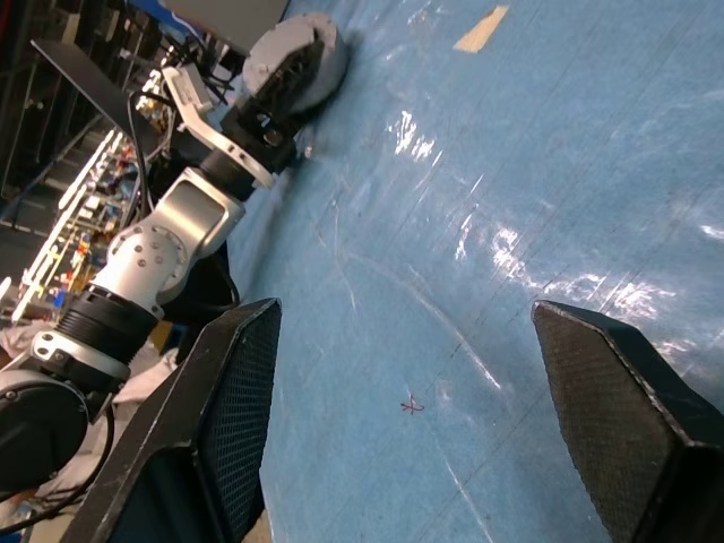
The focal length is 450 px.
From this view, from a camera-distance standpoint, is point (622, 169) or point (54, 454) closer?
point (622, 169)

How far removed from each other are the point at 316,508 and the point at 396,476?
60mm

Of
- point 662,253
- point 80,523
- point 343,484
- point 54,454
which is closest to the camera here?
point 80,523

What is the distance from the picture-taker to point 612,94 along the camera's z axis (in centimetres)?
15.1

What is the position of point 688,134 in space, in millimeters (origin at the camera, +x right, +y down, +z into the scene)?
(93, -39, 125)

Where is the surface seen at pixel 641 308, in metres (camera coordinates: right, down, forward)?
(0.076, 0.009, 0.120)

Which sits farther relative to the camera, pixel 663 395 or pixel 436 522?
pixel 436 522

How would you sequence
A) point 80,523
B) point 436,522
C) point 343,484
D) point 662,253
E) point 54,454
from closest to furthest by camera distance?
point 80,523, point 662,253, point 436,522, point 343,484, point 54,454

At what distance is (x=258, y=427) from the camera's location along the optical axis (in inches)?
3.23

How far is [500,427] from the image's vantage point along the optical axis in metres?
0.143

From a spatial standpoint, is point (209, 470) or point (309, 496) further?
point (309, 496)

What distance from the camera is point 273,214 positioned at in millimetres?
410

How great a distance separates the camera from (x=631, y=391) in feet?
0.222

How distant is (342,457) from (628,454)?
0.522 feet

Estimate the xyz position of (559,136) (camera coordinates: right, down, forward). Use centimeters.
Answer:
(7.4, -5.0, 16.3)

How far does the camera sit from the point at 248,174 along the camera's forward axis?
14.52 inches

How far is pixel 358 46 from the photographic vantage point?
0.372 metres

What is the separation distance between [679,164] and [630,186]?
0.013 meters

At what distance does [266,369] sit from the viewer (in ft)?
0.292

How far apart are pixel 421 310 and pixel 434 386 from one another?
0.116 feet

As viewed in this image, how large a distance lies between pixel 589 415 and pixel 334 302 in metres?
0.191

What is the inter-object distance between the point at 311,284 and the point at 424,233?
10.8cm

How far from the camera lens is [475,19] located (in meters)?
0.238
